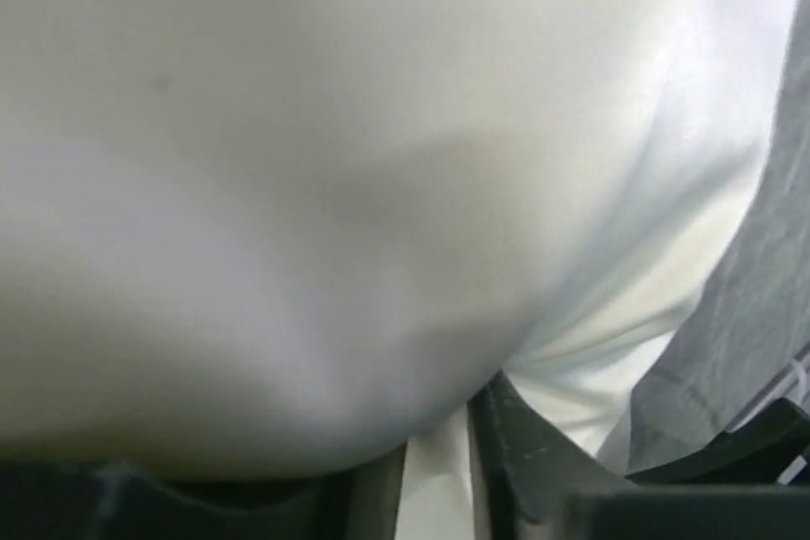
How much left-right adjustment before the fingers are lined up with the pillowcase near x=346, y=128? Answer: I'd say 11 mm left.
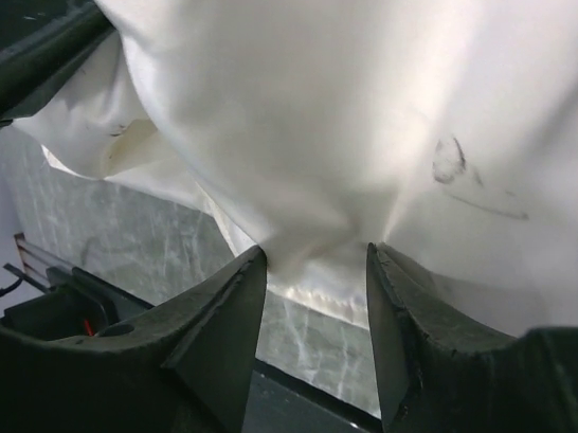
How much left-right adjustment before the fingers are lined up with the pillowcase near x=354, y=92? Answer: I'd say 13 mm right.
